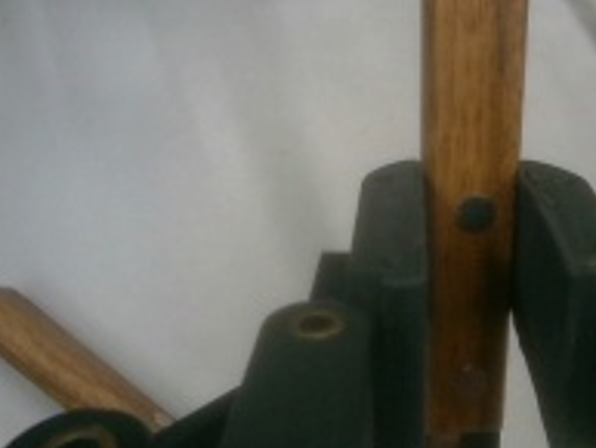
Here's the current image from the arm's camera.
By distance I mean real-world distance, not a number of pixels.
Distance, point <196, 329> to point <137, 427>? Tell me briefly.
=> Around 5.1 inches.
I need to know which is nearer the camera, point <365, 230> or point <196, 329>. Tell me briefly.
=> Point <365, 230>.
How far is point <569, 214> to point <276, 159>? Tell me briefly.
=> Looks like 5.4 inches.
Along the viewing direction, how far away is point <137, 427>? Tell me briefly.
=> Roughly 2.6 inches from the viewpoint.
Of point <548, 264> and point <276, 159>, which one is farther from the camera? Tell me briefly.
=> My answer is point <276, 159>.
